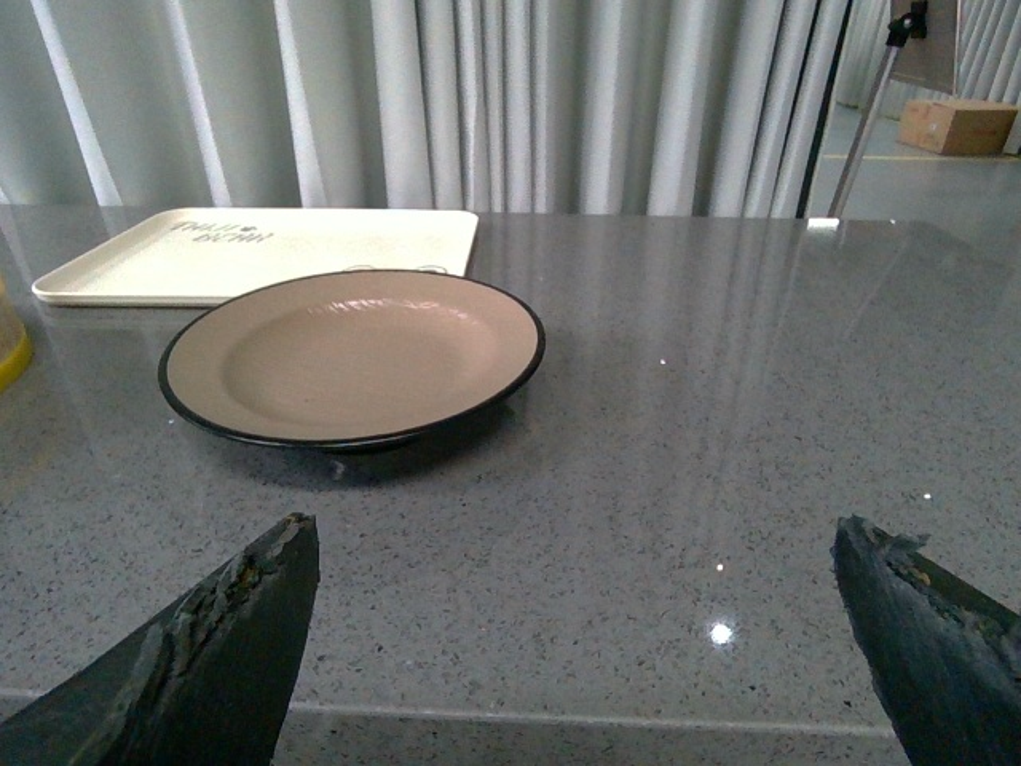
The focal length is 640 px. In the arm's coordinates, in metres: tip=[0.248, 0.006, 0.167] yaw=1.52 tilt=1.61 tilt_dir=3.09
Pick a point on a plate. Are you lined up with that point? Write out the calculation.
Plate: at (353, 359)
Going straight down, the gripper lands: below the picture
Gap right in the picture ≈ -0.115 m
Gap up in the picture ≈ 0.301 m
Picture right, in the arm's axes = (cos(yaw), sin(yaw)) = (cos(1.52), sin(1.52)) = (0.051, 0.999)
Picture up, in the arm's axes = (-sin(yaw), cos(yaw)) = (-0.999, 0.051)
Move = gap right × picture right + gap up × picture up = -0.115 × (0.051, 0.999) + 0.301 × (-0.999, 0.051) = (-0.307, -0.100) m
New position = tip + move = (0.248, 0.006) + (-0.307, -0.100) = (-0.059, -0.094) m
Length of the move = √((-0.307)² + (-0.100)²) = 0.323 m
Lined up (within 0.02 m)? 0.323 ≥ 0.02, so no
